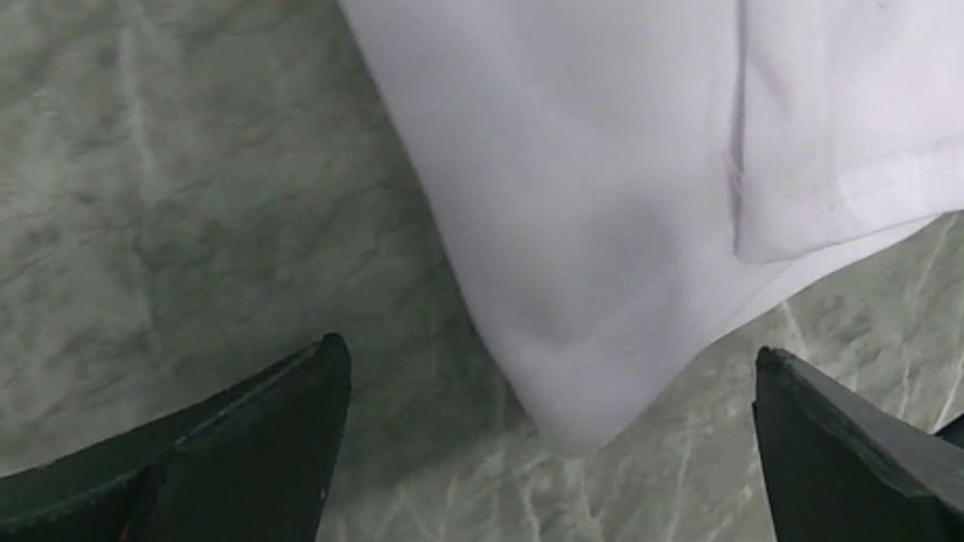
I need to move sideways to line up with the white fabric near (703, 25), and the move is 3.2 cm to the right.
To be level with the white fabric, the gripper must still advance 7.0 cm.
